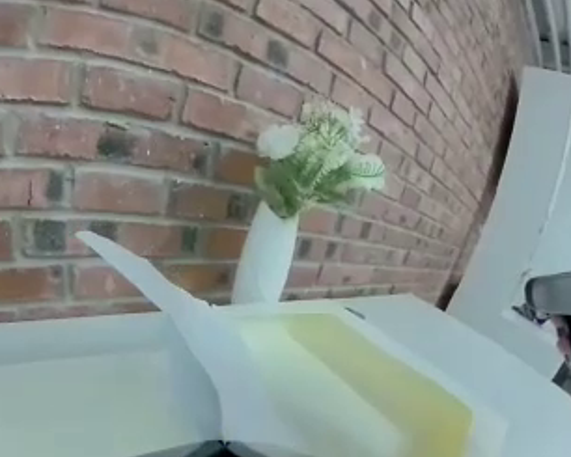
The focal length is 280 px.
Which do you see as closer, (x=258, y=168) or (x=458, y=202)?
(x=258, y=168)

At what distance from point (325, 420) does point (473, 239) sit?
1.59m

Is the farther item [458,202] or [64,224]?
[458,202]

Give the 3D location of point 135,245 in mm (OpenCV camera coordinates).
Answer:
(-193, 15, 336)

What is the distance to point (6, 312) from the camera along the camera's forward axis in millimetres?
230

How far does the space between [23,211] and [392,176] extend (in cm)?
72.2

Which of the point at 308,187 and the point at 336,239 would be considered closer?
the point at 308,187

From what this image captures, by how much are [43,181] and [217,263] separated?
0.878ft

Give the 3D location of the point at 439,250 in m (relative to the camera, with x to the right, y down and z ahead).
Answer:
(0.631, 0.067, 1.132)

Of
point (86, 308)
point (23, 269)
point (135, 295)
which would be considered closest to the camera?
point (23, 269)

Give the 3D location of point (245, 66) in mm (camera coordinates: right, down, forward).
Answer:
(-47, -224, 381)

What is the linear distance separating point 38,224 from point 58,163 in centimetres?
7.4

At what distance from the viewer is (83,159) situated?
0.897 ft

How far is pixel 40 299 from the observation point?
25.9 centimetres

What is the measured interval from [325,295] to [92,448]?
0.59 m

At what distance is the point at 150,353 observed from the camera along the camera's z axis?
276 millimetres

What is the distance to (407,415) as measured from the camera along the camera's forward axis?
27.6 cm

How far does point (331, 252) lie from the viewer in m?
0.63

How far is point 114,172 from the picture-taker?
0.30 metres

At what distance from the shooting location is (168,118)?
330 millimetres

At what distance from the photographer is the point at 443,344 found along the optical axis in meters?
0.62

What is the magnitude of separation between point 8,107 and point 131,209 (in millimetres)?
182

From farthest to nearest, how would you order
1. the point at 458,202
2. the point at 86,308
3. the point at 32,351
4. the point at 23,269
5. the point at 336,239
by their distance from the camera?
the point at 458,202 > the point at 336,239 > the point at 86,308 > the point at 23,269 > the point at 32,351
